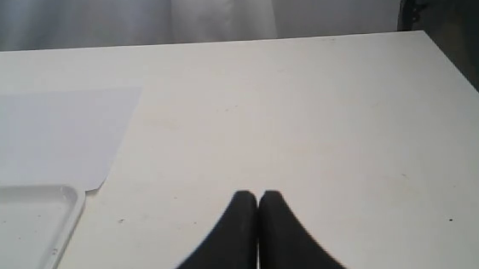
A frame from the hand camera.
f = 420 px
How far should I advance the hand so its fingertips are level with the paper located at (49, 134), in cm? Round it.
35 centimetres
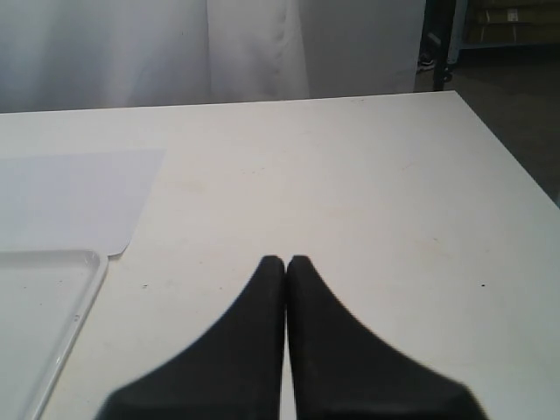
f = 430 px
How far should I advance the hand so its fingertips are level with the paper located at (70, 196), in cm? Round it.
35 centimetres
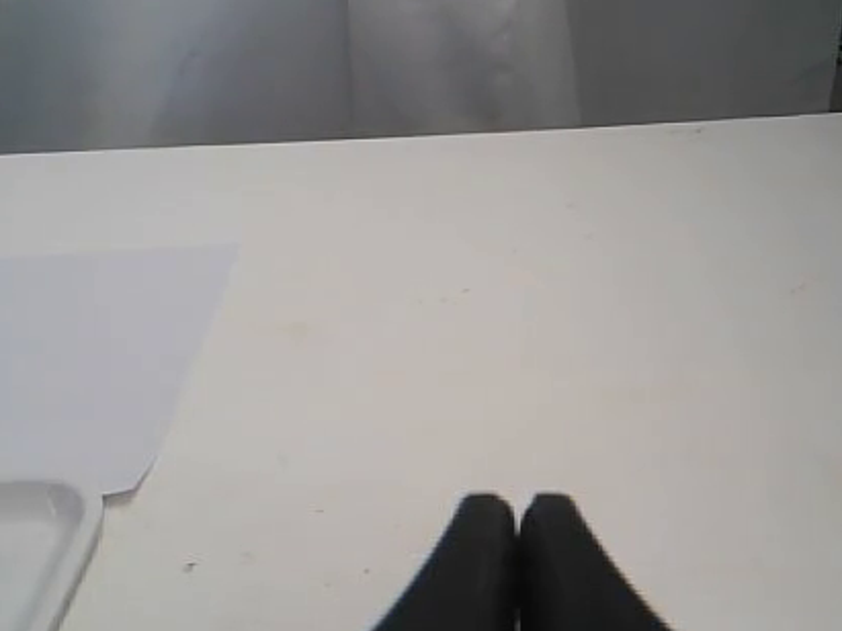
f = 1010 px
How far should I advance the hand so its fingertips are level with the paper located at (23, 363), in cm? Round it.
35 centimetres
